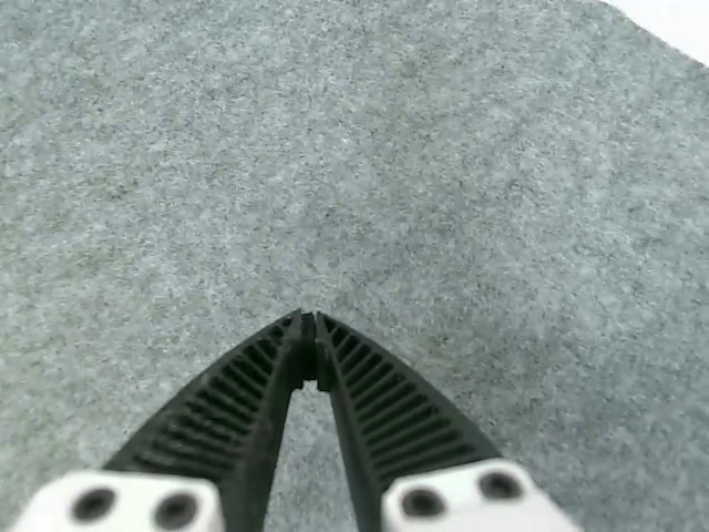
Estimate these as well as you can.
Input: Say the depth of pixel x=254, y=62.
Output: I'd estimate 8.8 in.
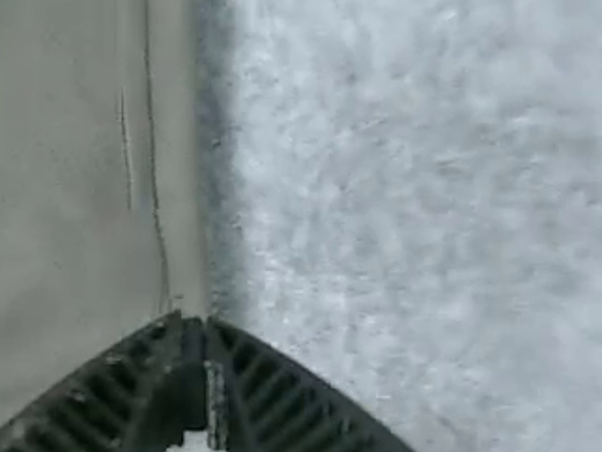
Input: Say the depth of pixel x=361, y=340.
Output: I'd estimate 9.2 in.
